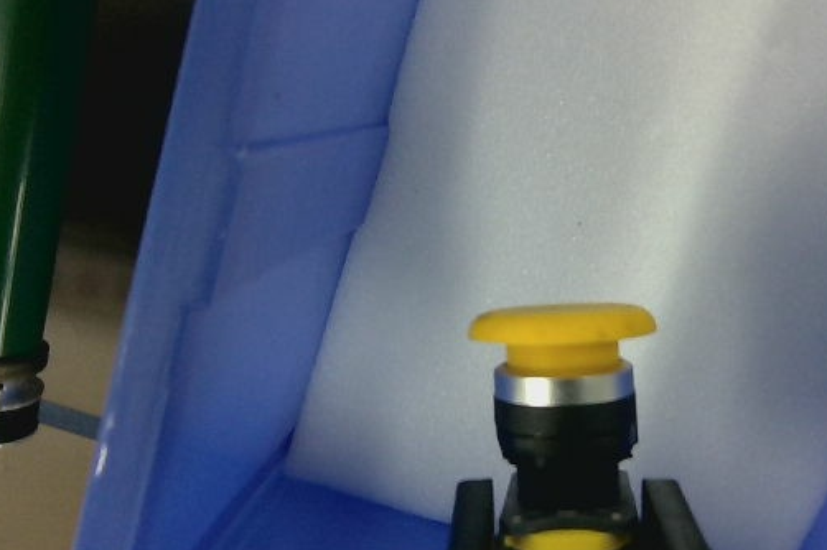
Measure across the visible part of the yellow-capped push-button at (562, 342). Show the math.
Physical size ≈ 1.4 cm
Edges: (562, 305), (562, 376)
Apparent size = 376 - 305 = 71 px
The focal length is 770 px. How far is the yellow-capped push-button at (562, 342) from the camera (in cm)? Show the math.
Depth = focal length * physical size / apparent size = 770 * 1.4 / 71 = 15.2 cm
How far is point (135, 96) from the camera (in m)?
0.27
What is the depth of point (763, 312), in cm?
24.4
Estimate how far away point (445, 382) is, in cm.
25.5
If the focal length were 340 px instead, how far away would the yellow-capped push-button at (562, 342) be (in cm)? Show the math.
Depth = focal length * physical size / apparent size = 340 * 1.4 / 71 = 6.7 cm
